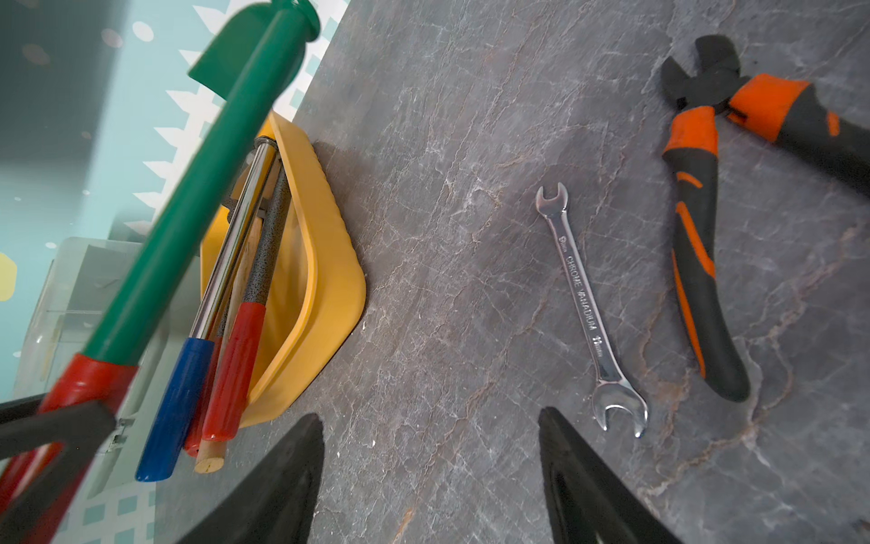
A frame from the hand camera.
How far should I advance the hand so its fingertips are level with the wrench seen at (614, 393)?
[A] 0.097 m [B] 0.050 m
[B]
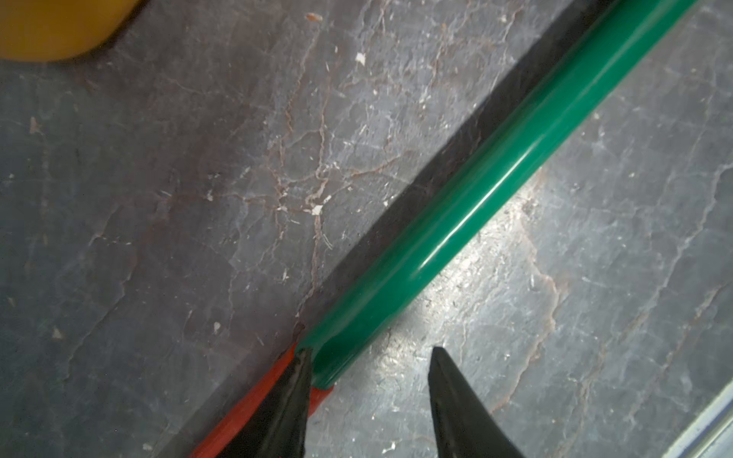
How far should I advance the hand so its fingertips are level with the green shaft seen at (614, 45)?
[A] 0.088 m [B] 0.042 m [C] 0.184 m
[B]
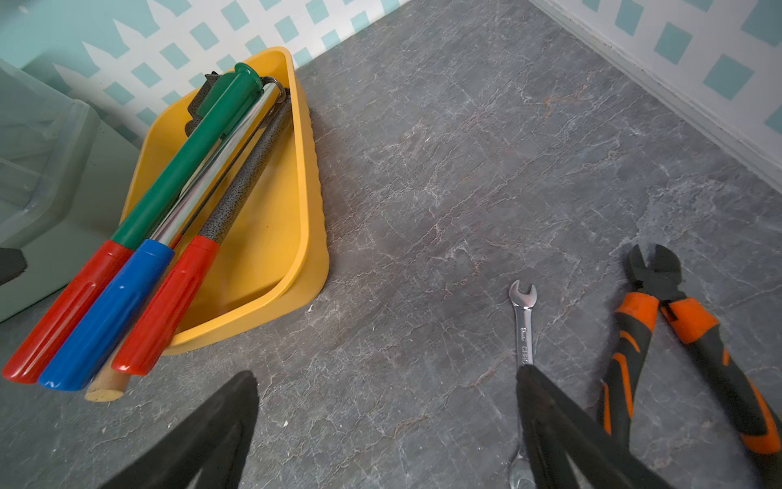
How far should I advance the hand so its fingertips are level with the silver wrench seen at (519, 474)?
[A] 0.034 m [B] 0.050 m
[A]
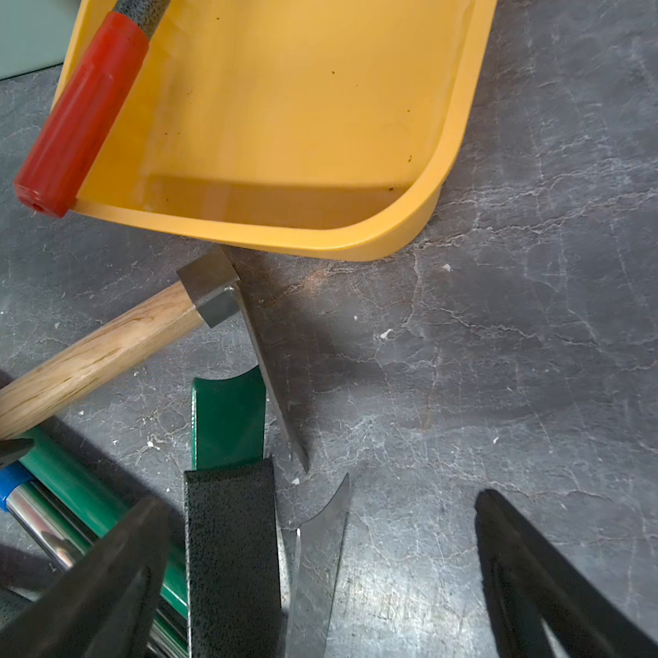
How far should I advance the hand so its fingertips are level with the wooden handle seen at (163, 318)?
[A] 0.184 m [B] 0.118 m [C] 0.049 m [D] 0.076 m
[B]
